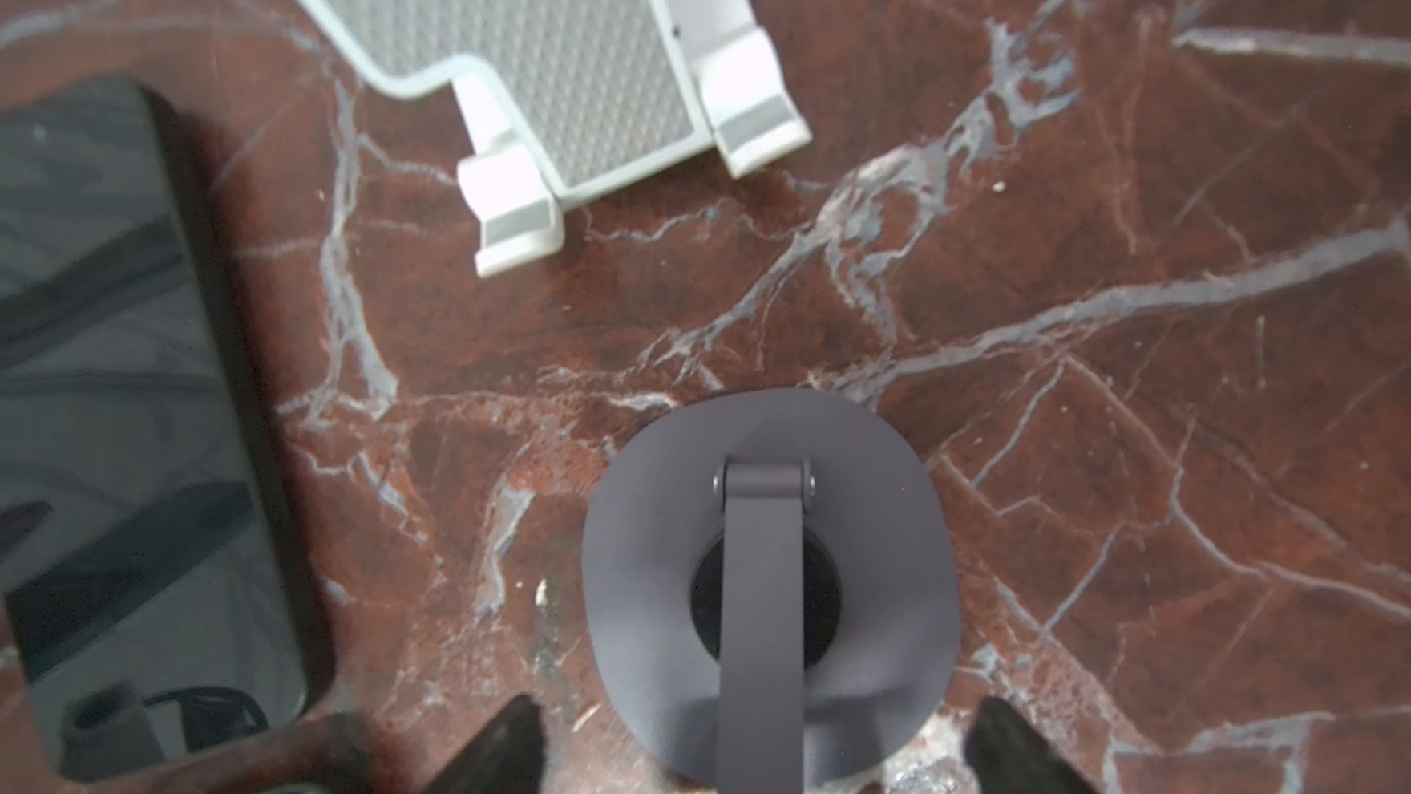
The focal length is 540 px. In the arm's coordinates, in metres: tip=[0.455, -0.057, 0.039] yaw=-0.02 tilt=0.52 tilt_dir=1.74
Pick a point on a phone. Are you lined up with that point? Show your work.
Phone: pixel (163, 606)
Where the gripper would land: (743, 722)
Gap right in the picture ≈ -0.140 m
Gap up in the picture ≈ 0.009 m
Picture right, in the arm's axes = (cos(yaw), sin(yaw)) = (cos(-0.02), sin(-0.02)) = (1.000, -0.020)
Picture up, in the arm's axes = (-sin(yaw), cos(yaw)) = (0.020, 1.000)
Move = gap right · picture right + gap up · picture up = -0.140 · (1.000, -0.020) + 0.009 · (0.020, 1.000) = (-0.140, 0.012) m
Target = tip + move = (0.455, -0.057) + (-0.140, 0.012) = (0.315, -0.045) m
Length of the move = √((-0.140)² + 0.012²) = 0.141 m
Lined up (within 0.02 m)? 0.141 ≥ 0.02, so no
